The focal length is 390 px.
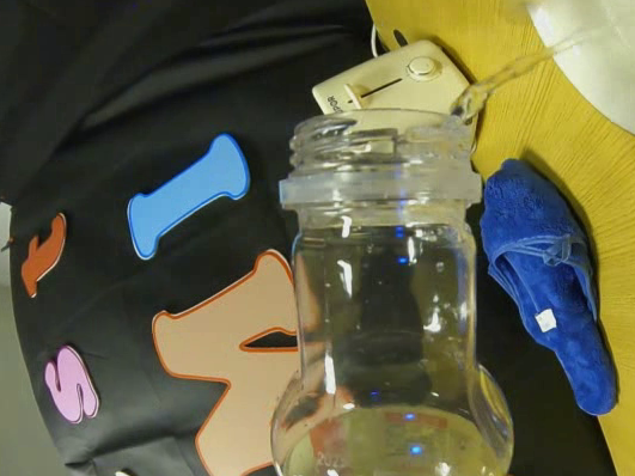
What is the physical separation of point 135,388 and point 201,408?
6.21 inches

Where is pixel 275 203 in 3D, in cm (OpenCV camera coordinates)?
(-6.7, -6.2, 60.0)

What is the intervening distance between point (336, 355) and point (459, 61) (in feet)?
1.30

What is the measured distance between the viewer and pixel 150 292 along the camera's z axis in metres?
0.64

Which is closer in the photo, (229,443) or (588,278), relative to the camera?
(588,278)

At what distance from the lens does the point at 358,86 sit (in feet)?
1.24

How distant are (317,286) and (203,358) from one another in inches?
22.00

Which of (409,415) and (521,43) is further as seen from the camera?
(521,43)

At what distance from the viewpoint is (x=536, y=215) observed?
0.868 feet

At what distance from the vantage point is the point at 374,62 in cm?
37.9

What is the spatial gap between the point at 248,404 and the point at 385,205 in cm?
55.0

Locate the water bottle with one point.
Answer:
(389, 376)

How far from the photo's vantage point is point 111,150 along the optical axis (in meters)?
0.58

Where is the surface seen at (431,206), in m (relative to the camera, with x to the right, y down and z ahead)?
(0.022, -0.008, 0.073)

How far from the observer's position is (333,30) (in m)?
0.58

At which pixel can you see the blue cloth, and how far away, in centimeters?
(549, 286), 29.1 centimeters

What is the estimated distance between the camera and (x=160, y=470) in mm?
531

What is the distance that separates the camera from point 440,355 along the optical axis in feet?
0.24

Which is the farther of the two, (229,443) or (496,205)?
(229,443)
